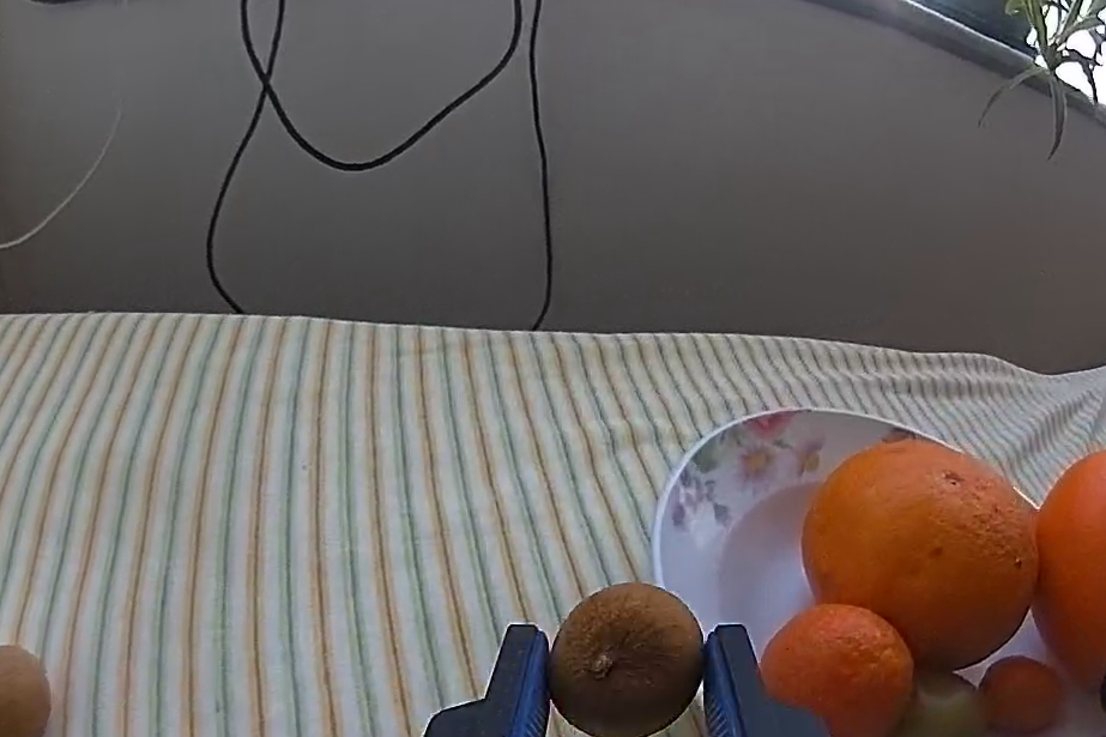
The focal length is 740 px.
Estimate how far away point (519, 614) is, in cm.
20.2
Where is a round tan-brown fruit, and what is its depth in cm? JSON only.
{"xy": [624, 664], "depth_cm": 11.1}
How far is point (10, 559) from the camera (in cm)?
15.9
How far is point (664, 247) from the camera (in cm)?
51.9
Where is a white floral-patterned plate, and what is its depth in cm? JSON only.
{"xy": [737, 496], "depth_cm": 23.0}
